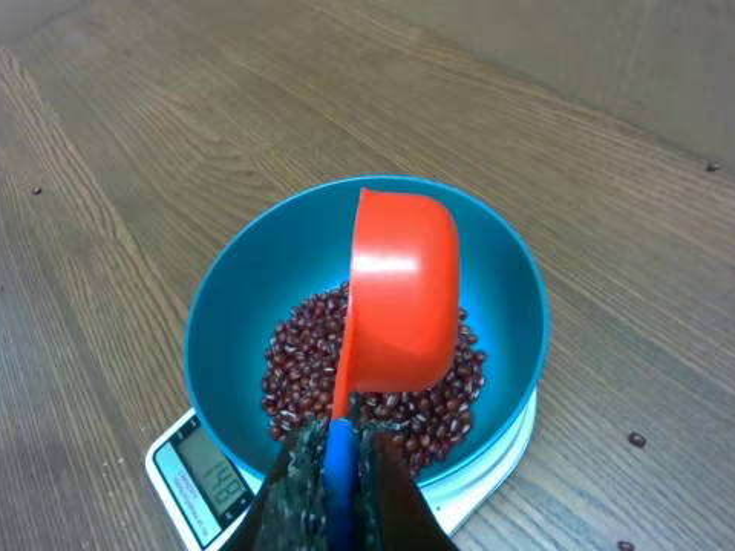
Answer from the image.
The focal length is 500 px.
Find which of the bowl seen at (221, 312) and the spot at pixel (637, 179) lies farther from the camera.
The spot at pixel (637, 179)
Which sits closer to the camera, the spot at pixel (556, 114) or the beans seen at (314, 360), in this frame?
The beans seen at (314, 360)
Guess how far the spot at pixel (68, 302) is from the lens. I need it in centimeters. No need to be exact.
40 cm
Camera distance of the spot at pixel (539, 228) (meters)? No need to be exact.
0.37 m
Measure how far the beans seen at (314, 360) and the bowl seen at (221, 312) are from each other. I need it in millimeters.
56 mm
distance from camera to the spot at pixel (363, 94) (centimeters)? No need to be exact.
50 cm
